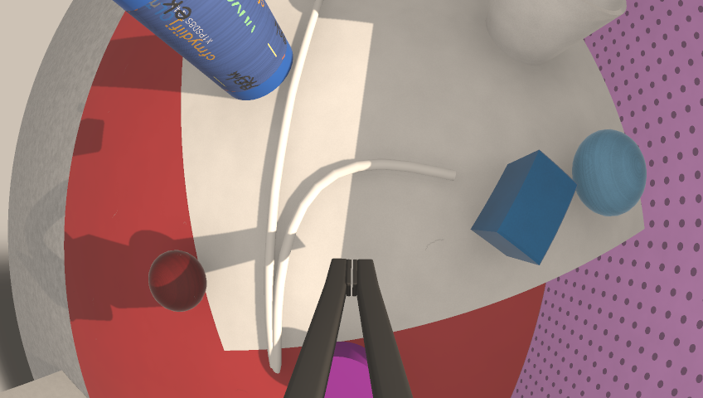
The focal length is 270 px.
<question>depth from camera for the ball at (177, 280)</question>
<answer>13.6 cm</answer>
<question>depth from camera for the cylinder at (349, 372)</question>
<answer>13.6 cm</answer>
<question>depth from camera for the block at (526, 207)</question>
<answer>11.1 cm</answer>
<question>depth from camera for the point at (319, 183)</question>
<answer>16.1 cm</answer>
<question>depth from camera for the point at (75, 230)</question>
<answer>20.0 cm</answer>
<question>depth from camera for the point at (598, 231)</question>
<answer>14.1 cm</answer>
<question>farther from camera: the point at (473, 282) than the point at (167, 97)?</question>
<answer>no</answer>
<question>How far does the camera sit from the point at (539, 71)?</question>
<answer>15.5 cm</answer>
